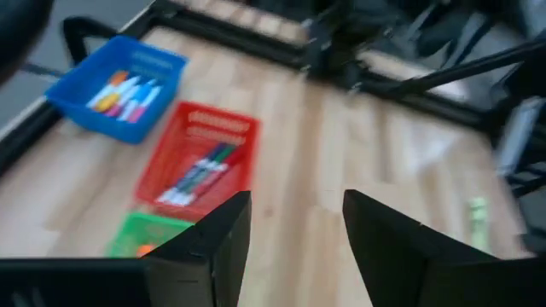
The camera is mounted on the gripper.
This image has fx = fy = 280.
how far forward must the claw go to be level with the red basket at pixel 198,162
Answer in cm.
24.0 cm or so.
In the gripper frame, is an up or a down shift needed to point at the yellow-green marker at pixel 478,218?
It's down in the gripper's frame.
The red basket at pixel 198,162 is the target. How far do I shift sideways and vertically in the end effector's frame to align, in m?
Go 0.111 m to the left and 0.076 m down.
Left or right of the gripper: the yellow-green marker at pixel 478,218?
Right!
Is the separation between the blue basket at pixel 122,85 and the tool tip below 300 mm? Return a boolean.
False
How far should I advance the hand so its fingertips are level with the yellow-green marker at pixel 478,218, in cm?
27.0 cm along the approach axis.
